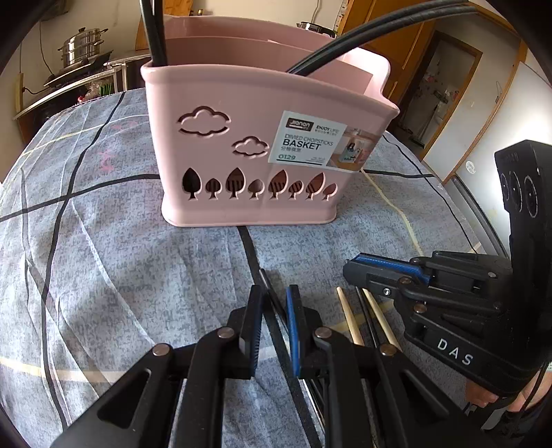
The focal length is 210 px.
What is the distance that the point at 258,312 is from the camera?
9.5cm

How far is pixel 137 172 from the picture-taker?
0.158 meters

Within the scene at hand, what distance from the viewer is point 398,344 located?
0.403 feet

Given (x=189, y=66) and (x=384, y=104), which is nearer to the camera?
(x=189, y=66)

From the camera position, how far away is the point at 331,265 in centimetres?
15.1

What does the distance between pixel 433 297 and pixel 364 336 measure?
0.195 feet

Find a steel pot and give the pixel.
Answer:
(81, 48)

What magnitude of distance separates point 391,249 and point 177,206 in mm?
182

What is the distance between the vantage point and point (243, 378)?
0.209ft

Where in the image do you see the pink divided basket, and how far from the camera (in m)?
(262, 138), 0.103 m

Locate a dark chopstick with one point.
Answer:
(273,296)

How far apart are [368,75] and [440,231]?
0.214 m

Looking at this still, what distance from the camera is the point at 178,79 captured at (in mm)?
65

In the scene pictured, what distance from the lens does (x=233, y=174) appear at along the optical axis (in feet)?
0.414

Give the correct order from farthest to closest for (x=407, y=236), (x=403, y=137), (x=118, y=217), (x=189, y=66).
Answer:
1. (x=403, y=137)
2. (x=407, y=236)
3. (x=118, y=217)
4. (x=189, y=66)

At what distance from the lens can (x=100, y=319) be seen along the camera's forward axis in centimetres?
8.9

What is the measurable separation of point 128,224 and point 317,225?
0.149 meters

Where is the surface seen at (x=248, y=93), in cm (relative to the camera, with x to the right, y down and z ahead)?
(-1.1, -6.5, 7.9)

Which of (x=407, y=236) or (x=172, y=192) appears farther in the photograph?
(x=407, y=236)

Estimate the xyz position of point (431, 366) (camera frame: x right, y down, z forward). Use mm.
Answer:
(133, 109, 115)
